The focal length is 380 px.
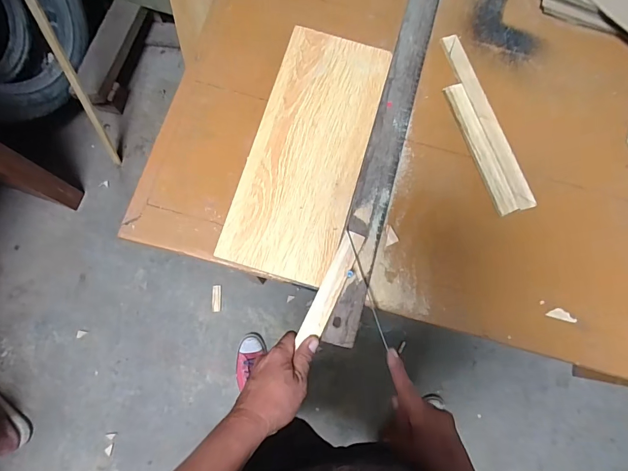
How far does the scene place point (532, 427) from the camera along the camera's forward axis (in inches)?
48.61

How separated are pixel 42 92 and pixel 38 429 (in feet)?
3.42

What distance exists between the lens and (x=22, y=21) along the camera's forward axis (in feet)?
4.24

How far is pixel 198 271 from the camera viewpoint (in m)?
1.30

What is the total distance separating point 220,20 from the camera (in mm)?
598

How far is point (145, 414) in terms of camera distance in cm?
121.5

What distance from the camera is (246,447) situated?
0.37 metres

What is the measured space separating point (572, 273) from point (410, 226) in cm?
24.6

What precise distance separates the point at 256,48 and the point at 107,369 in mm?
1126

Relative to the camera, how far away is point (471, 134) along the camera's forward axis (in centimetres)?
56.3

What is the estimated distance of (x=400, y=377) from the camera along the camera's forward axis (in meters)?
0.46

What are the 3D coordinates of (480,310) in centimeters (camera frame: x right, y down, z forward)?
(22.6, 10.2, 51.9)

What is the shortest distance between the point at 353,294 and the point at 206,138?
30.6 cm

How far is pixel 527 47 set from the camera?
603mm

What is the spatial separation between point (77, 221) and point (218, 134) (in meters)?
1.01

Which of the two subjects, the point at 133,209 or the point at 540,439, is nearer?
the point at 133,209

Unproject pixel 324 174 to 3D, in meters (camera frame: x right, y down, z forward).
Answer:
(0.014, -0.086, 0.539)

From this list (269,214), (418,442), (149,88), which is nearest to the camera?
(418,442)

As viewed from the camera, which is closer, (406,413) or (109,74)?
(406,413)

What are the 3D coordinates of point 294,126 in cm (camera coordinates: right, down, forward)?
(-2.8, -15.7, 55.3)

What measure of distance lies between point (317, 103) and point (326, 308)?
11.60 inches

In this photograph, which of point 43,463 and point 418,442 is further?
point 43,463

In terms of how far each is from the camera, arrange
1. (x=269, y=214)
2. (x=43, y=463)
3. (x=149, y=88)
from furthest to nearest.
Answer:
1. (x=149, y=88)
2. (x=43, y=463)
3. (x=269, y=214)
